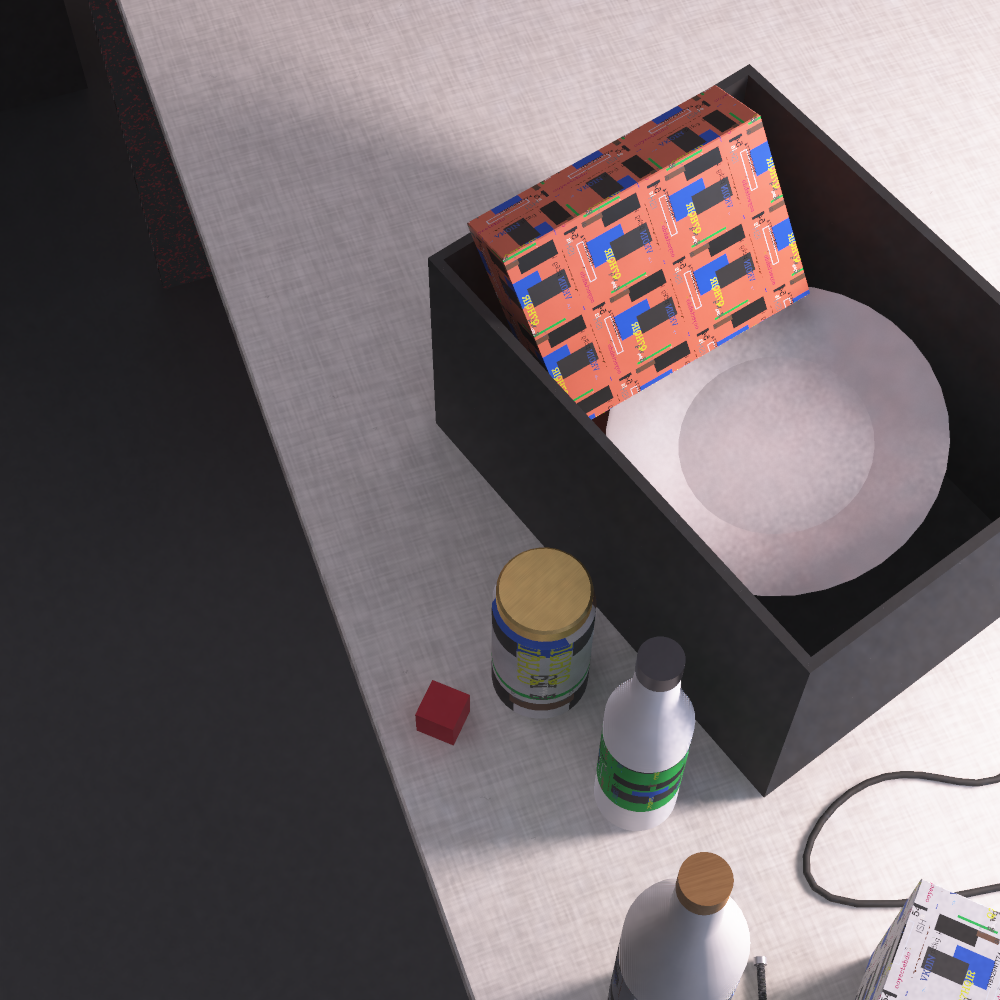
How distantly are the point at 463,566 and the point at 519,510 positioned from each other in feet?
0.204

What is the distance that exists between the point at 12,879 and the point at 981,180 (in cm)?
134.4

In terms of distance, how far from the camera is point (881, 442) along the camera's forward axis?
133.1cm

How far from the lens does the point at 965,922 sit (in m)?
1.109

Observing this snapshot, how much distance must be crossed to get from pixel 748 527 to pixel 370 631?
296 millimetres

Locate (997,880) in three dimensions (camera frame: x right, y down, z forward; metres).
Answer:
(0.352, 0.269, 1.299)

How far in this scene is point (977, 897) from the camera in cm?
129.2

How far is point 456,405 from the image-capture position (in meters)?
1.416

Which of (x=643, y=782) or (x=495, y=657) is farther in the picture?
(x=495, y=657)

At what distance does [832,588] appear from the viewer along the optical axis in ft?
4.620

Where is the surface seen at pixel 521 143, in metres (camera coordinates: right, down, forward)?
(0.019, -0.316, 1.627)

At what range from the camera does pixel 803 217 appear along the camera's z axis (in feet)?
4.667

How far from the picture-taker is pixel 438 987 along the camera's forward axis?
6.866 feet

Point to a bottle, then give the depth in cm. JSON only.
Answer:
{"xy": [683, 937], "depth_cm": 103.5}

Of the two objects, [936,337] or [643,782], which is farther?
[936,337]

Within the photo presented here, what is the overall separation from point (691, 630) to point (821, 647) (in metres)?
0.164

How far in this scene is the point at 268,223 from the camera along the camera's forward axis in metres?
1.582

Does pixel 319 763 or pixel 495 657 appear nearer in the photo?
pixel 495 657
